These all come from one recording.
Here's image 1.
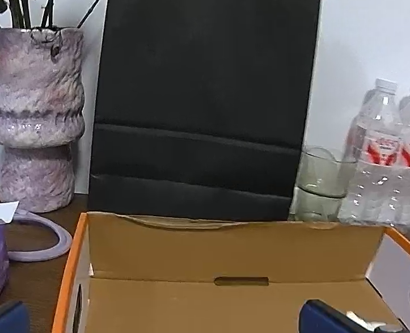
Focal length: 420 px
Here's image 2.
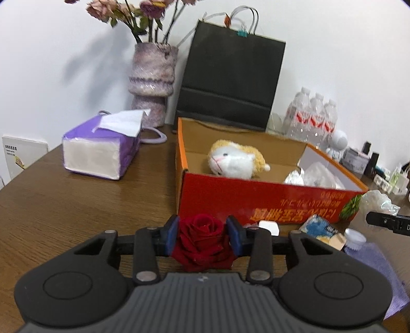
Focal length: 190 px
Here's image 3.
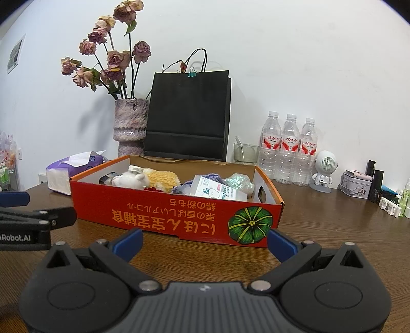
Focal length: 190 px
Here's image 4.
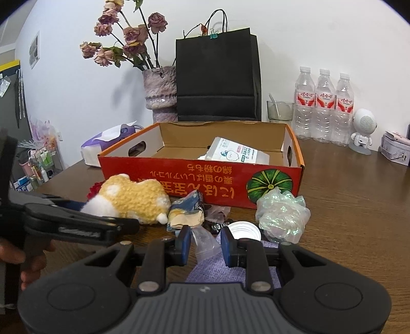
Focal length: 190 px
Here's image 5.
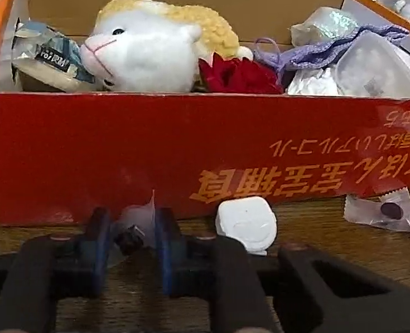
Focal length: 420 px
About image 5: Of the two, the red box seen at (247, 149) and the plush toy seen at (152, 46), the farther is the plush toy.
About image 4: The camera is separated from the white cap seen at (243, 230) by 7.6 inches.
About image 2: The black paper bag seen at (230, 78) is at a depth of 18.7 inches.
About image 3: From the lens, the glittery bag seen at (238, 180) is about 15.5 inches away.
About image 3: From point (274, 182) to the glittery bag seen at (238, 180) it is 9.8 inches.
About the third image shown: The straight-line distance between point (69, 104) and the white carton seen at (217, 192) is 38.7 inches.
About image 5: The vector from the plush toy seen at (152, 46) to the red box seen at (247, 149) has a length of 2.9 inches.
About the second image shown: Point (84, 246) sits 2.9 inches from the camera.
